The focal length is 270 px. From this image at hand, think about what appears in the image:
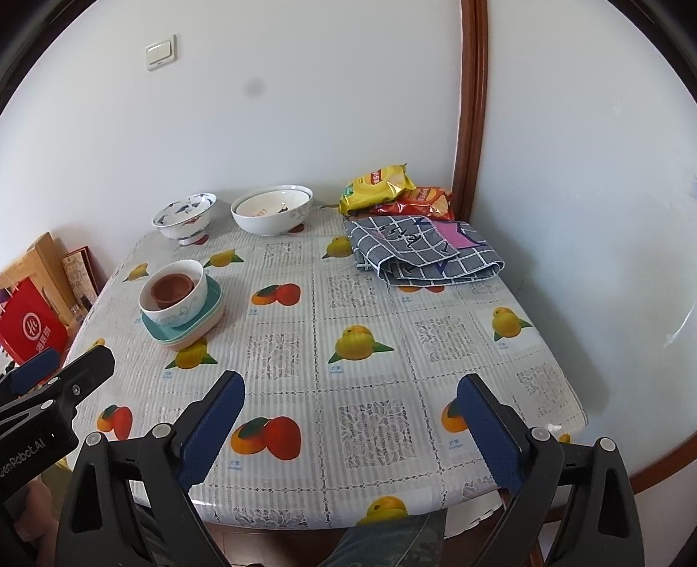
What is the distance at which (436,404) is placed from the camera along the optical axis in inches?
11.41

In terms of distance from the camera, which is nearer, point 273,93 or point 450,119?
point 273,93

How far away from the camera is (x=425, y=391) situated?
304 millimetres

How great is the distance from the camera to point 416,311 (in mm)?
410

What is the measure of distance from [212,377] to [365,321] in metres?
0.23

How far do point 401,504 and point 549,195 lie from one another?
1.916ft

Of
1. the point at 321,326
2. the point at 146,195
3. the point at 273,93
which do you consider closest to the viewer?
the point at 321,326

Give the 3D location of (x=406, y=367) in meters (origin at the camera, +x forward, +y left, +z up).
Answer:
(0.333, -0.074, -0.107)

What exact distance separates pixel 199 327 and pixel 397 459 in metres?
0.31

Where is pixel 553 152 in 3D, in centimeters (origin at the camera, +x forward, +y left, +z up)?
(38.6, -40.4, 26.9)

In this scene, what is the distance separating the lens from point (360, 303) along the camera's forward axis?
42.7 centimetres

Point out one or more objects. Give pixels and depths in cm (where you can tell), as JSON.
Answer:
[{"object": "blue-patterned footed bowl", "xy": [185, 217]}, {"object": "white bowl", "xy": [200, 290], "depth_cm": 35.7}, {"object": "folded checked cloth", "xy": [424, 254], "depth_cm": 47.8}]

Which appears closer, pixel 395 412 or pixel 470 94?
pixel 395 412

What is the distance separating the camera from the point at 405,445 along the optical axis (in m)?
0.25

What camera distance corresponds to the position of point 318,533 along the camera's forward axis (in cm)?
19.6

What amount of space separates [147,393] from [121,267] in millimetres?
444

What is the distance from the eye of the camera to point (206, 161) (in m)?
0.61

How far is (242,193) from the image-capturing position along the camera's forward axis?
2.246ft
